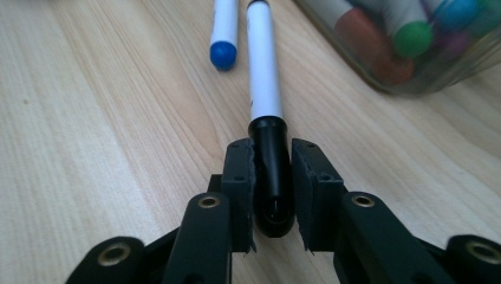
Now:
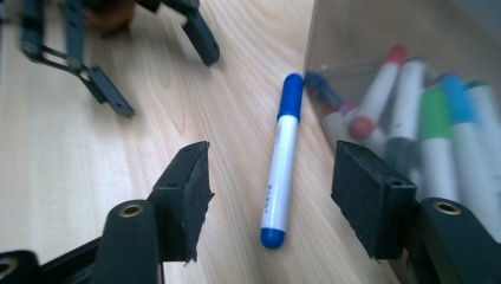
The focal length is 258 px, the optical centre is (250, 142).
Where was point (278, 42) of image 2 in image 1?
out of view
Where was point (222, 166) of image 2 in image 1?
[166, 16]
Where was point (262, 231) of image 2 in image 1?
[211, 49]
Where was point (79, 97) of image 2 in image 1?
out of view
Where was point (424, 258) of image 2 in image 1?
on the gripper
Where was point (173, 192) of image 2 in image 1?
on the gripper
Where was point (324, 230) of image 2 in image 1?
[280, 50]
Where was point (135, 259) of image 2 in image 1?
on the gripper
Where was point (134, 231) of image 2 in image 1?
on the gripper
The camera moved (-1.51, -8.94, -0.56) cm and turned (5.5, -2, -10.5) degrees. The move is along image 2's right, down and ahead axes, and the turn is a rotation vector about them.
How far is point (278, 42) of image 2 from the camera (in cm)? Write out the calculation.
Same point in image 1: out of view, so can't triangulate
Depth by eye ≈ 25.1 cm
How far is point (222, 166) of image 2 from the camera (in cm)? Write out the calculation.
Same point in image 1: (166, 16)
Lens distortion: small
Without the rotation = (166, 16) rotated by (-5.5, 2, 10.5) degrees = (200, 35)
Shift in y = 35 - 166 = -131 px
Pixels from centre = 35 - 142 = -107 px
Depth = (focal length × move down - pixels from centre × move ahead) / shift = (258 × (-8.94) - (-107) × (-0.56)) / (-131) = (-2306.52 - 59.92) / (-131) = -2366.44 / (-131) = 18.1 cm
